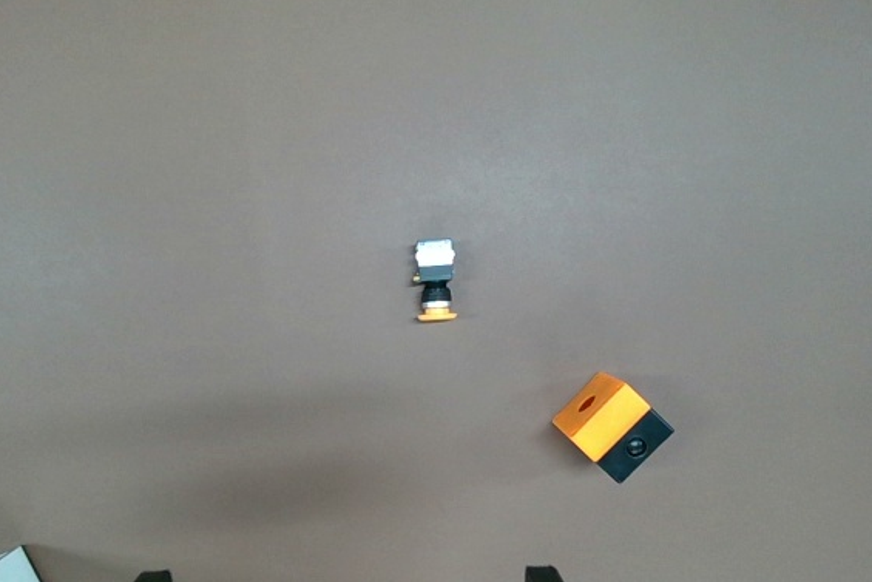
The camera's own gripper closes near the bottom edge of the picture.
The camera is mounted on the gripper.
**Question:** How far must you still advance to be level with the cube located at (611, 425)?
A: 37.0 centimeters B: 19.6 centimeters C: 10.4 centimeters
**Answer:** A

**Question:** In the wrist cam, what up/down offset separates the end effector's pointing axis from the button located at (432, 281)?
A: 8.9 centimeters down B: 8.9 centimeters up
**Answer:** B

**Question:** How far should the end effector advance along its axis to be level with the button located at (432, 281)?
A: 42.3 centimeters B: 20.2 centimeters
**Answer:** A

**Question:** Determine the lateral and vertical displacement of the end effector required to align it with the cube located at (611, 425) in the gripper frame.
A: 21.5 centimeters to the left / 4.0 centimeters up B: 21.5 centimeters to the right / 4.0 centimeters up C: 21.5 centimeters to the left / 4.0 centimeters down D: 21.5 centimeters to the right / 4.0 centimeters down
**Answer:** D

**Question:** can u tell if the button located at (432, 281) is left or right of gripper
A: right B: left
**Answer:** A

